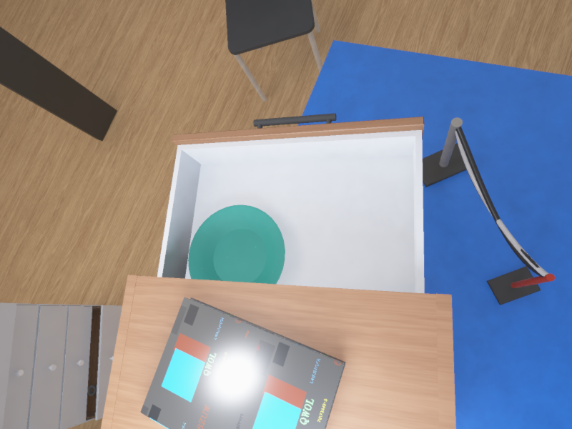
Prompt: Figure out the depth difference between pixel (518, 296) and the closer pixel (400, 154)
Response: 9.9 inches

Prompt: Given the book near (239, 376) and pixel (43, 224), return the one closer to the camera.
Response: The book near (239, 376)

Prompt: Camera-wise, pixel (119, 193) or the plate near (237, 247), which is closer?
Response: The plate near (237, 247)

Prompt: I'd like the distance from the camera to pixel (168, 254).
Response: 21.3 inches

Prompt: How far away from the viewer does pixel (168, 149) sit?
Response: 91.6 inches

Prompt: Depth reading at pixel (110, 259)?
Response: 88.2 inches

